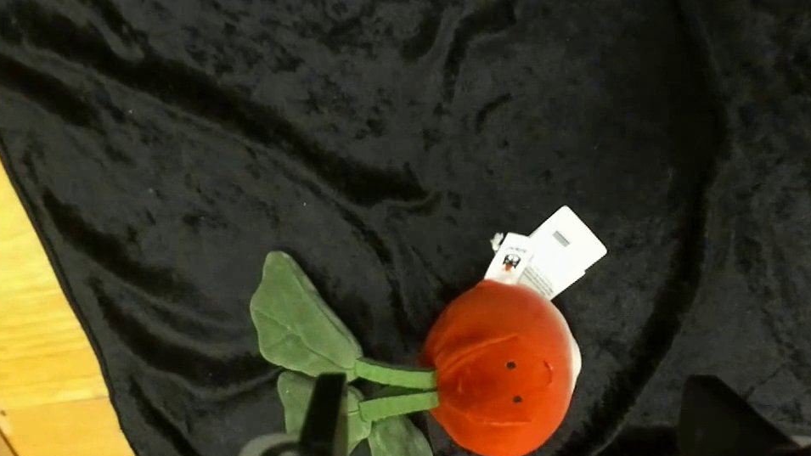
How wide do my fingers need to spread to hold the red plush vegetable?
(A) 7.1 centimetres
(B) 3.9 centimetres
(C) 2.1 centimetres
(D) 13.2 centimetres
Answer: (A) 7.1 centimetres
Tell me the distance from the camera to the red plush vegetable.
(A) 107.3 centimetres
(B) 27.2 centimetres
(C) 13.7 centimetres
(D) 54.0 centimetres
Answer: (B) 27.2 centimetres
